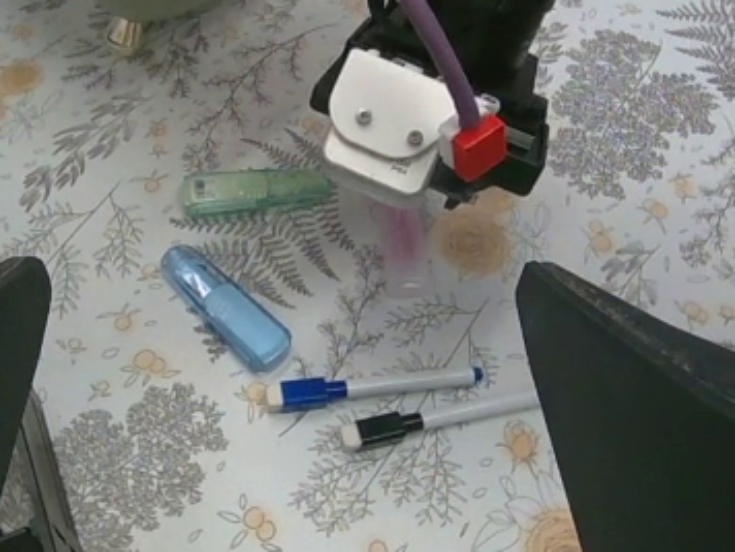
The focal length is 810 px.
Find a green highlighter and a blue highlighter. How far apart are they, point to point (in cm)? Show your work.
Green highlighter: pixel (230, 193), depth ≈ 46.2 cm
Blue highlighter: pixel (238, 319), depth ≈ 41.5 cm
Gap in the image plane ≈ 6.4 cm
Depth gap = 46.2 − 41.5 = 4.7 cm
Distance = √(gap in the image plane² + depth gap²) = √(6.4² + 4.7²) = 7.9 cm
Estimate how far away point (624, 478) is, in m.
0.104
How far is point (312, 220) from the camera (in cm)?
47.0
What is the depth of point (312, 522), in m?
0.374
